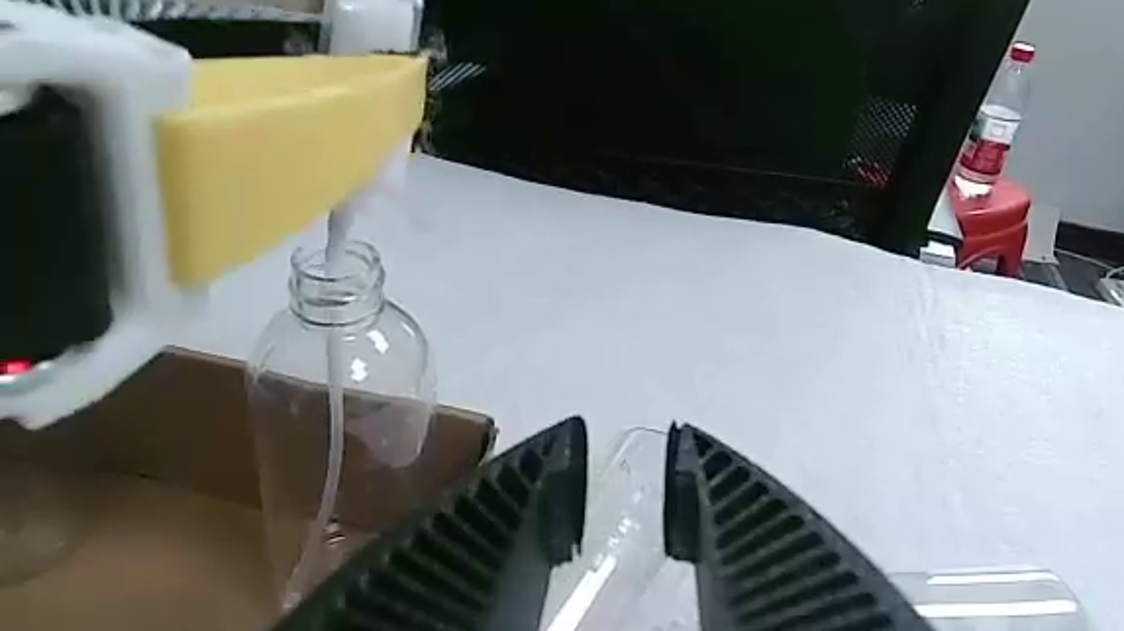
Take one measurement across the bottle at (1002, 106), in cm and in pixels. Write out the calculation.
Real size ≈ 20.8 cm
Endpoints: (968, 196), (1026, 44)
Size in pixels = √((1026 - 968)² + (196 - 44)²) = 163 px
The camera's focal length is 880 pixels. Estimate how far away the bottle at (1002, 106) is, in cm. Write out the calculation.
Distance from the camera = focal length · real size / size in pixels = 880 · 20.8 / 163 = 112.3 cm
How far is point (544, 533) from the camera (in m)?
0.125
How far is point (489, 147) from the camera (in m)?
0.631
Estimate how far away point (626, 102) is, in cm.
57.5
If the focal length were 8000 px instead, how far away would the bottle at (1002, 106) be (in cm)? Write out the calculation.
Distance from the camera = focal length · real size / size in pixels = 8000 · 20.8 / 163 = 1020.9 cm
